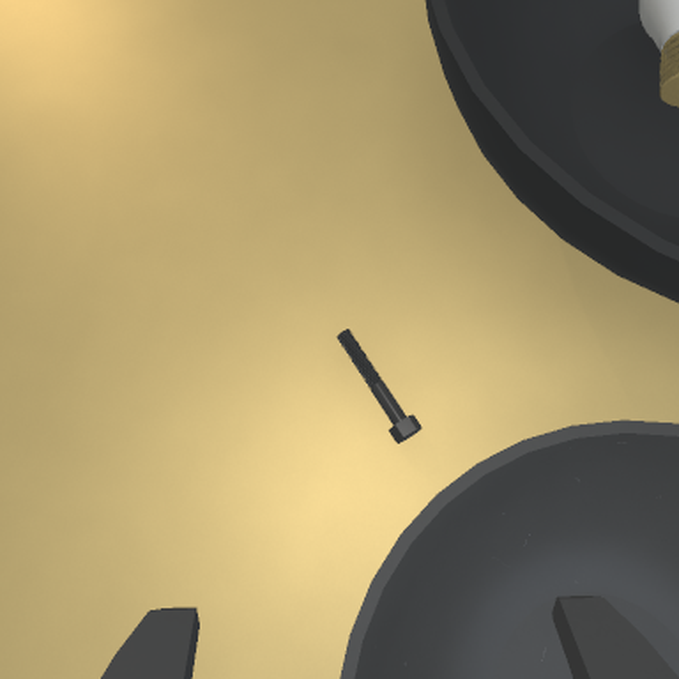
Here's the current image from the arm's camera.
**Is the bolt within 2 inches of the gripper's line of approach?
A) No
B) Yes**
B

**Relative to where the hand is now, is the bowl at <632, 142> left or right?
A) right
B) left**
A

**Looking at the fingertips, which is closer: the spot at pixel <556, 517> or the spot at pixel <43, 467>?
A) the spot at pixel <556, 517>
B) the spot at pixel <43, 467>**
A

**Where's the spot at pixel <301, 359> relative to the claw, left or right?
A) left
B) right**
A

